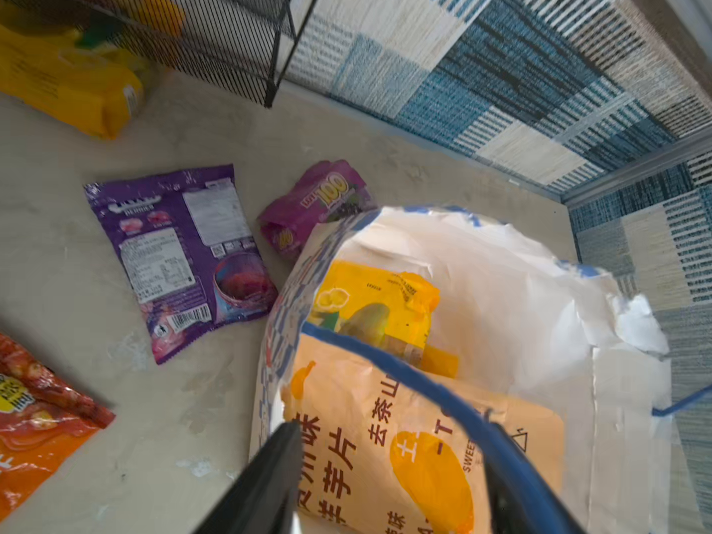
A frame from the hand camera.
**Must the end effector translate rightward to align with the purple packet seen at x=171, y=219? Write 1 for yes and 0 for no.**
0

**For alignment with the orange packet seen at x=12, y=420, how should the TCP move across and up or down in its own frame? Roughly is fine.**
left: 277 millimetres; down: 129 millimetres

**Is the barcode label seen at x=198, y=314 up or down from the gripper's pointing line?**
down

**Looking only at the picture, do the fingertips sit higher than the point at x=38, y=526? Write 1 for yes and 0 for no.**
1

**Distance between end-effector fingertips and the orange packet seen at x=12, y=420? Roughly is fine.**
324 millimetres

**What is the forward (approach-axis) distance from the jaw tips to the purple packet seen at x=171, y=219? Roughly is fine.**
262 millimetres

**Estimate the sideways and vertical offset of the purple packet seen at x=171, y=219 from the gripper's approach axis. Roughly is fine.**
left: 221 millimetres; down: 40 millimetres

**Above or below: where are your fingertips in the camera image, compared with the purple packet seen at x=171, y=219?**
below

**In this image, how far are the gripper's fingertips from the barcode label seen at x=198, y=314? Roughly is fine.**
305 millimetres

